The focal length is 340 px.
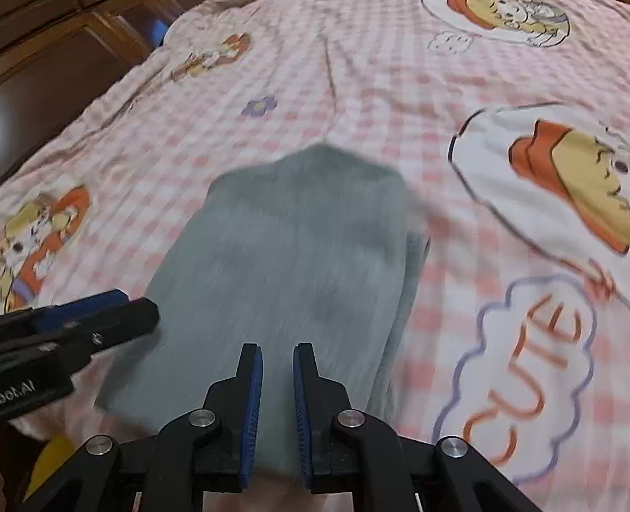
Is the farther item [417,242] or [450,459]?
[417,242]

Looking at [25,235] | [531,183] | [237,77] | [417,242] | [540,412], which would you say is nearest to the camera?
[540,412]

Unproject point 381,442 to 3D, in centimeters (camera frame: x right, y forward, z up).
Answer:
(1.7, 7.1, -4.4)

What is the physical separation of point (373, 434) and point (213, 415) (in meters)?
0.042

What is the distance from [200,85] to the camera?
1.816ft

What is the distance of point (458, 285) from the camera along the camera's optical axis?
18.7 centimetres

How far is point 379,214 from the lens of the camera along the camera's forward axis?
195mm

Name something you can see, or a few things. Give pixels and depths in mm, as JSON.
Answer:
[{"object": "pink-and-white checked cartoon bedsheet", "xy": [389, 82], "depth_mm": 396}, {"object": "dark wooden headboard", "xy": [62, 28], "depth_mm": 552}]

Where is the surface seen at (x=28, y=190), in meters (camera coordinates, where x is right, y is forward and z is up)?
(-0.498, 0.420, 0.123)

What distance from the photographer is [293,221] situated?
206 mm

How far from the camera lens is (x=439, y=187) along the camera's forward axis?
0.244 meters

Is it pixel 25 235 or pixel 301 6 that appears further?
pixel 301 6

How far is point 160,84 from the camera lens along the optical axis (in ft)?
2.140

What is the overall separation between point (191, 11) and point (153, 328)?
1.186m

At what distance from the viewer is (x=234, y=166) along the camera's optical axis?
0.334 metres

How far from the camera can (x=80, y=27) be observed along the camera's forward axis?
1.954 feet

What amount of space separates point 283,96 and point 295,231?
0.313 meters

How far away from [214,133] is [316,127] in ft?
0.454
